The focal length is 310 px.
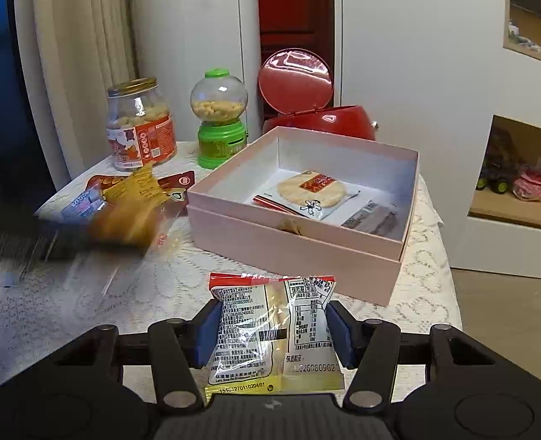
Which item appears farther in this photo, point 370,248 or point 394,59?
point 394,59

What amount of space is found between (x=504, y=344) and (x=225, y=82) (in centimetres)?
103.4

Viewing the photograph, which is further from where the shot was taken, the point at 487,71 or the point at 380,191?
the point at 487,71

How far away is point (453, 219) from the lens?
2.903 ft

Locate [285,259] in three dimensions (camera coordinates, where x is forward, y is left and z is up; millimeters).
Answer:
(271, -13, -34)

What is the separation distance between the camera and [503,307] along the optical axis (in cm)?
83.4

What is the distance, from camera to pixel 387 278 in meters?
0.231

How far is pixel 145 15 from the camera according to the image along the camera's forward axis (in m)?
0.615

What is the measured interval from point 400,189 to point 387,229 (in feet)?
0.272

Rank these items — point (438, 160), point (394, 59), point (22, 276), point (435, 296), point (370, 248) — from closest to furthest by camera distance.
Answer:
point (370, 248), point (435, 296), point (22, 276), point (394, 59), point (438, 160)

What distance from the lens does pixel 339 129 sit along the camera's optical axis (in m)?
0.626

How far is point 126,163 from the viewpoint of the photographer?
1.587 feet

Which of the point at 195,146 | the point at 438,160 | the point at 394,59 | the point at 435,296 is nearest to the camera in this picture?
the point at 435,296

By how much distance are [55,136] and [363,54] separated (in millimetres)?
780

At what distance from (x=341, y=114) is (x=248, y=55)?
0.291m

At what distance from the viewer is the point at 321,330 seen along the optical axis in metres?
0.125

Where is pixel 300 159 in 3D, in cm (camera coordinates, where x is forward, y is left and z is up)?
(43.7, -4.1, 8.4)

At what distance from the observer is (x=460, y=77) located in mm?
648

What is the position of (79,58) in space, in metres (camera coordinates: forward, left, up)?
(0.536, 0.420, 0.360)

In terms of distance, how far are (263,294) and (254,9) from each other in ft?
2.566

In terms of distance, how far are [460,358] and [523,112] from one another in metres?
0.931

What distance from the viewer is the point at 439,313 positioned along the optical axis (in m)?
0.236

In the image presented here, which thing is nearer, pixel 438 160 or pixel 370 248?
pixel 370 248
